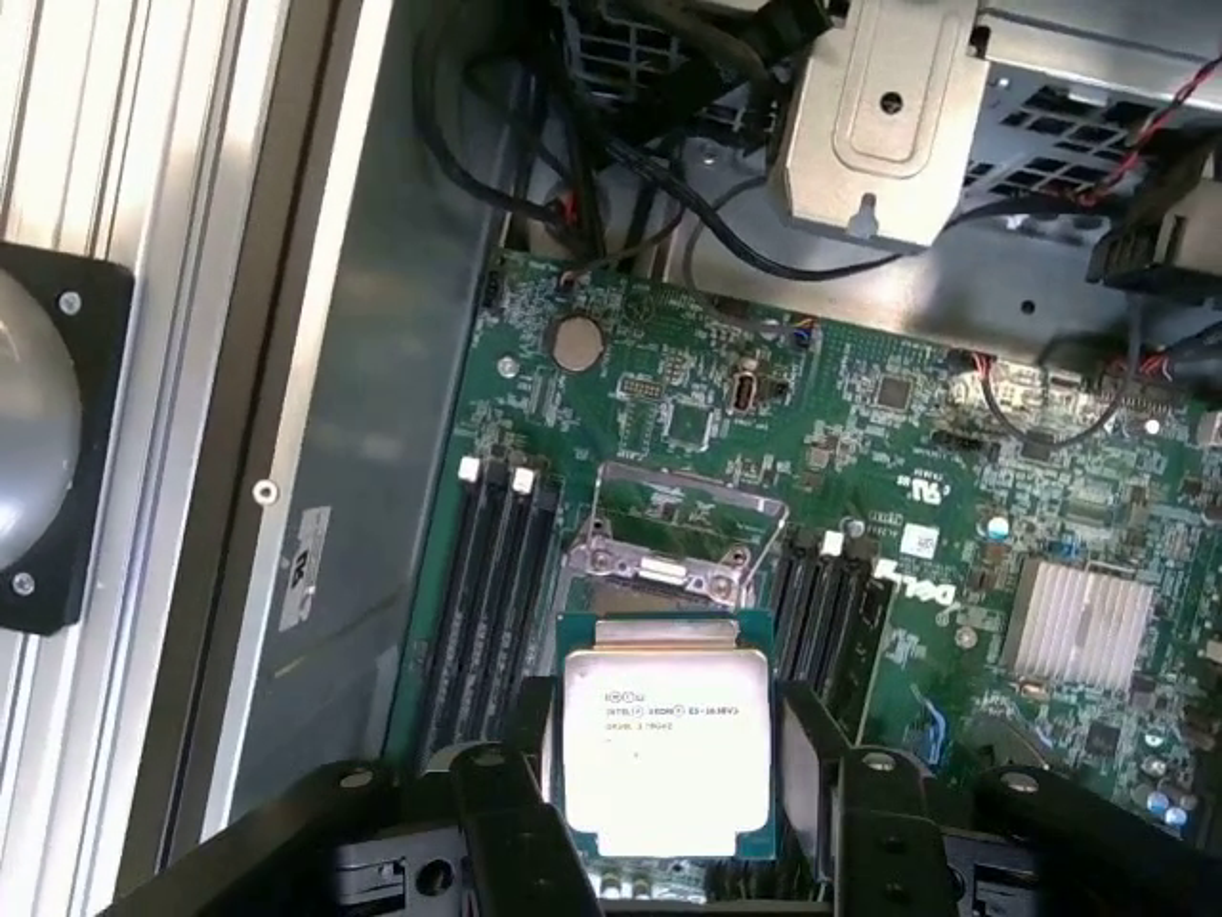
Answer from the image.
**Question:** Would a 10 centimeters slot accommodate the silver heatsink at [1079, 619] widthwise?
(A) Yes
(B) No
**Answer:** (A) Yes

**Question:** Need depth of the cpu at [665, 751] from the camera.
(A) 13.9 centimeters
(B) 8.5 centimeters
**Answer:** (A) 13.9 centimeters

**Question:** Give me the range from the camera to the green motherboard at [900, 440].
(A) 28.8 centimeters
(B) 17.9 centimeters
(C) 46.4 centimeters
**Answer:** (A) 28.8 centimeters

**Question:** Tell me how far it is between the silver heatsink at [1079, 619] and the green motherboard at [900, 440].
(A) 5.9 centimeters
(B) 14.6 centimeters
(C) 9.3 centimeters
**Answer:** (C) 9.3 centimeters

